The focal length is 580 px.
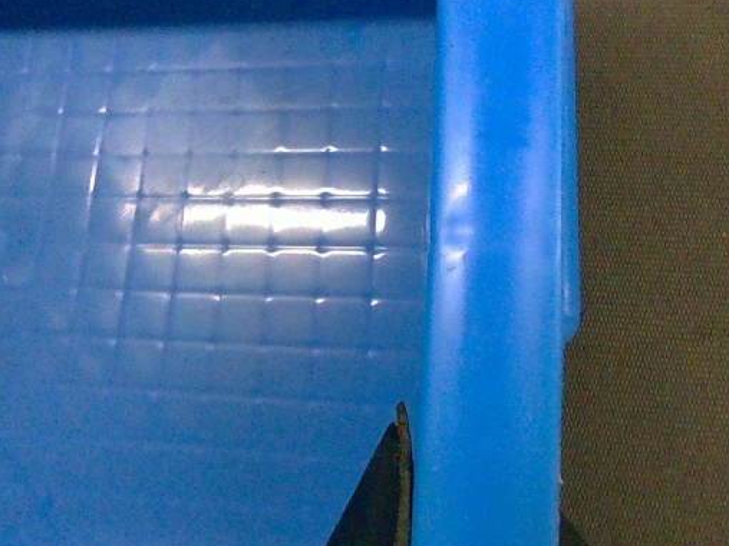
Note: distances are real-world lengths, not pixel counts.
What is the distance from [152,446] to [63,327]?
0.229 ft

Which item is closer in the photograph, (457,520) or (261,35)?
(457,520)

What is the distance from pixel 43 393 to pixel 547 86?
24.0cm

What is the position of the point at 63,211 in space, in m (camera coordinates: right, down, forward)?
(-0.133, -0.027, 0.257)

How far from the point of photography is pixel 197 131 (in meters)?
0.253

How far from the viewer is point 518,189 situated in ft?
0.225

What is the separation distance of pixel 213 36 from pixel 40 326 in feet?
0.498

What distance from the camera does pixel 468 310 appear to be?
67 millimetres

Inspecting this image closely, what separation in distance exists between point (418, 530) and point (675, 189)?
215 mm

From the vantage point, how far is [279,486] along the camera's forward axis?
0.221m

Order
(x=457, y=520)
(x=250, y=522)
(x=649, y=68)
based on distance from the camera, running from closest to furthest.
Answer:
(x=457, y=520)
(x=250, y=522)
(x=649, y=68)

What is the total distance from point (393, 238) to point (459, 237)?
17.6 centimetres

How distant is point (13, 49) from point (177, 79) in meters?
0.088

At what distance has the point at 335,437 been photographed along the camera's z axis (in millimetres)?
235

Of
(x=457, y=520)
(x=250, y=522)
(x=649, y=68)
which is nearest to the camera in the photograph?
(x=457, y=520)

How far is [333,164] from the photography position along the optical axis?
242mm

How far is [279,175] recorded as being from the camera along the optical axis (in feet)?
0.779

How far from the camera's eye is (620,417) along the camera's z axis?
0.224m

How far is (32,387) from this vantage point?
239 mm

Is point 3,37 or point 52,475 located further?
point 3,37

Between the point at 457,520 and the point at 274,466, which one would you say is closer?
the point at 457,520

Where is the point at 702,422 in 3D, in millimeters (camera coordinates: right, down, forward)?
(125, 55, 206)

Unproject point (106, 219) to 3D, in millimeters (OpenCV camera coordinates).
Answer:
(-111, -23, 250)
